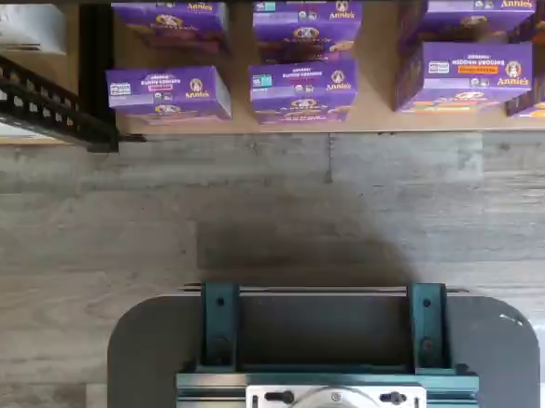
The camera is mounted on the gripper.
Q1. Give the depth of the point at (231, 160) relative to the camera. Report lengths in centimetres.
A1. I'd estimate 100.3 cm.

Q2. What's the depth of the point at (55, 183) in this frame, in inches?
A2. Approximately 40.1 in.

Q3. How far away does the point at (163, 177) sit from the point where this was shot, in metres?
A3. The camera is 1.010 m from the point at (163, 177).

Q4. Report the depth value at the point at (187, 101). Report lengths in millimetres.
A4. 735 mm from the camera.

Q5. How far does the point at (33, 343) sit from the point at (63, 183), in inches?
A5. 11.5 in

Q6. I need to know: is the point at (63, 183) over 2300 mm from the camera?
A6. No.

